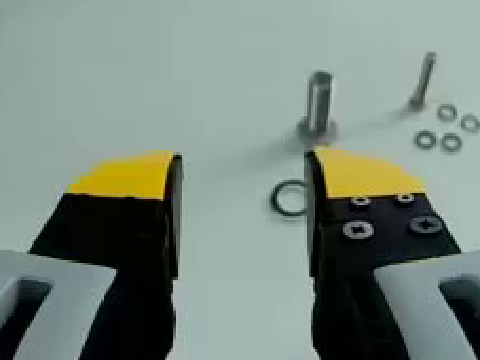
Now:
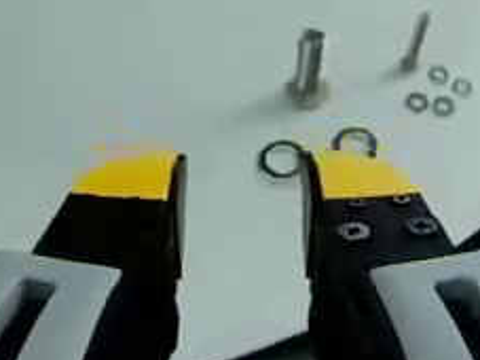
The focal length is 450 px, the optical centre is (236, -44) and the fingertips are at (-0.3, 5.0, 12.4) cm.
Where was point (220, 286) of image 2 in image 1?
[229, 316]
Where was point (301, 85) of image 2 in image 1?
[311, 126]
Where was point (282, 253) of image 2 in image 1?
[290, 284]
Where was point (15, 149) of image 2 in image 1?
[29, 185]
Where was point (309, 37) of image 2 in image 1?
[318, 79]
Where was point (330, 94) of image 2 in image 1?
[339, 134]
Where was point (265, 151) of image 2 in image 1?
[276, 190]
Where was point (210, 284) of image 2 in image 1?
[219, 312]
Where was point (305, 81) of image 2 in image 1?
[315, 122]
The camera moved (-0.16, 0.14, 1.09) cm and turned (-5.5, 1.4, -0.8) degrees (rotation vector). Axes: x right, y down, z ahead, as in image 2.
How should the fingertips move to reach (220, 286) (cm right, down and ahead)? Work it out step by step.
Same point in image 1: (229, 316)
Lens distortion: too large to triangulate
Estimated depth: about 22.3 cm
Right of the camera: about -1.0 cm
Down from the camera: about 20.4 cm
Offset = (right, down, depth) - fingertips = (-1.0, 20.4, 22.3) - (-0.3, 5.0, 12.4) = (-0.7, 15.4, 9.9) cm
Between the fingers? no
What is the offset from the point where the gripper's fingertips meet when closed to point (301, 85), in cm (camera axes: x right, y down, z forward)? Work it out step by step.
Same point in image 1: (311, 126)
Lens distortion: too large to triangulate
Estimated depth: about 33.2 cm
Right of the camera: about 5.0 cm
Down from the camera: about 9.9 cm
Offset = (right, down, depth) - fingertips = (5.0, 9.9, 33.2) - (-0.3, 5.0, 12.4) = (5.3, 4.9, 20.8) cm
Between the fingers? no
